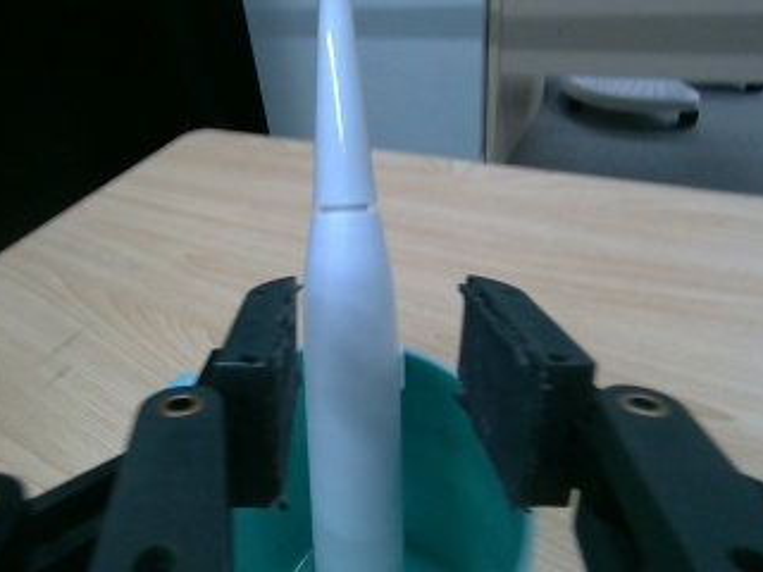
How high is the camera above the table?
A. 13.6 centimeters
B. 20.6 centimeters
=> B
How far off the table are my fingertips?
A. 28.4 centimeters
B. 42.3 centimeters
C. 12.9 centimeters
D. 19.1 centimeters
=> C
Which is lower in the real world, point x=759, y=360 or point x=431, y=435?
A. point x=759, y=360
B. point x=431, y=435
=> A
